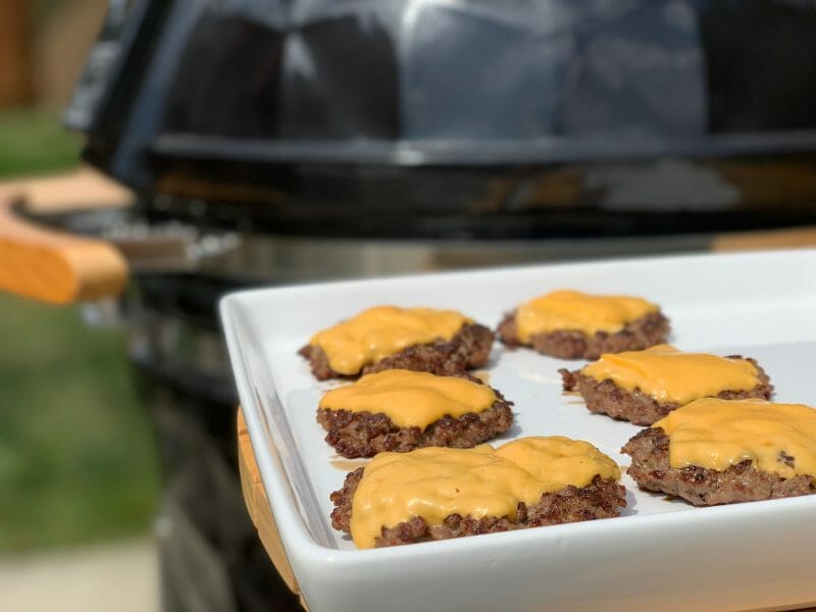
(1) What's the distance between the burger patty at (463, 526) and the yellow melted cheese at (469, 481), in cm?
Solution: 2.3
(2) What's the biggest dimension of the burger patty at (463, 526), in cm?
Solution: 11.0
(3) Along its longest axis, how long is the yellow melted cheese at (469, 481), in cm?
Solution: 9.8
